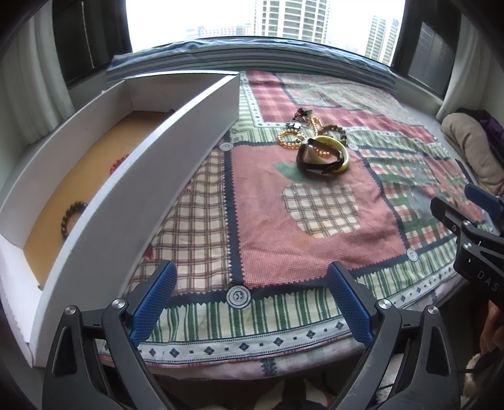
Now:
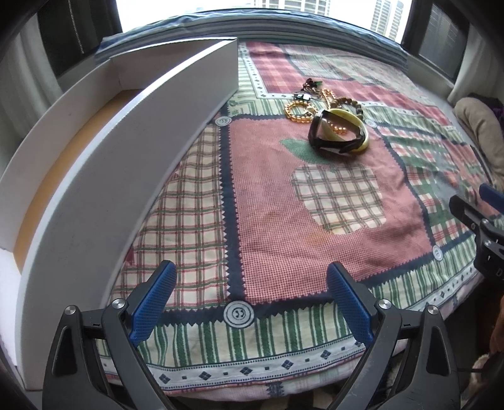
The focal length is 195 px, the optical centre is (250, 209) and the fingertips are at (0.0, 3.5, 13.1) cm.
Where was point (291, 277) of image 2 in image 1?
[280, 268]
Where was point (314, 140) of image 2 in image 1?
[301, 164]
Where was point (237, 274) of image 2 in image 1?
[237, 265]
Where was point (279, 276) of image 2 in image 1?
[270, 267]
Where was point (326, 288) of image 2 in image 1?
[308, 278]
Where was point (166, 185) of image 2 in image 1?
[180, 197]
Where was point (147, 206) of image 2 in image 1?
[163, 214]
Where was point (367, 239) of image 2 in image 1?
[342, 241]
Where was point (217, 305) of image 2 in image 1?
[222, 289]
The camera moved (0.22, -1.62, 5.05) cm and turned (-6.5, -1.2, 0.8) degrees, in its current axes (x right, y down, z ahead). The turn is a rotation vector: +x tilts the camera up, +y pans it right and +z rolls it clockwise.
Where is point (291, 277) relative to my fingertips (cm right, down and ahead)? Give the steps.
Same point in image 1: (280, 268)
Lens distortion: small
Without the rotation = (280, 268) rotated by (6.5, 1.2, -0.8) degrees = (284, 244)
Shift in y = 244 - 277 = -33 px
Pixels from centre = 244 - 209 = 35 px
Depth = (focal length * move down - pixels from centre * move ahead) / shift = (195 * (-1.62) - 35 * 5.05) / (-33) = (-315.9 - 176.75) / (-33) = -492.65 / (-33) = 14.9 cm
Right of the camera ~ 3.3 cm
Down from the camera ~ 5.6 cm
Offset = (right, down, depth) - fingertips = (3.3, 5.6, 14.9) - (0.0, 3.5, 13.1) = (3.3, 2.1, 1.8) cm
Is that point where the fingertips would close? no
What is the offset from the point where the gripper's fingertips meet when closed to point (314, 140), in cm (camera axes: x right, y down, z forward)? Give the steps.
Same point in image 1: (301, 164)
Lens distortion: small
Without the rotation = (301, 164) rotated by (6.5, 1.2, -0.8) degrees = (306, 139)
Shift in x = 306 - 314 = -8 px, too small to triangulate
Estimated depth ~ 21.5 cm
Right of the camera ~ 7.7 cm
Down from the camera ~ -8.2 cm
Offset = (right, down, depth) - fingertips = (7.7, -8.2, 21.5) - (0.0, 3.5, 13.1) = (7.7, -11.7, 8.4) cm
Is that point where the fingertips would close? no
